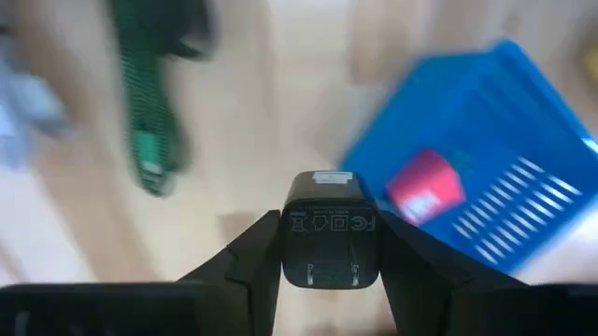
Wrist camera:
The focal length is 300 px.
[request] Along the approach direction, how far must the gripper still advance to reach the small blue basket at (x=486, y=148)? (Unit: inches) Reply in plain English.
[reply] Measured along the approach axis, the fingertips are short of the small blue basket at (x=486, y=148) by 4.6 inches.
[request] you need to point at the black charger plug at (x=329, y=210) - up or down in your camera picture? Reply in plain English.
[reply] Pointing the TCP at the black charger plug at (x=329, y=210) means moving it in the image up.
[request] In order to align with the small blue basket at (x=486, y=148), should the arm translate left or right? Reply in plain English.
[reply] Horizontally, the small blue basket at (x=486, y=148) is offset from the gripper to the right.
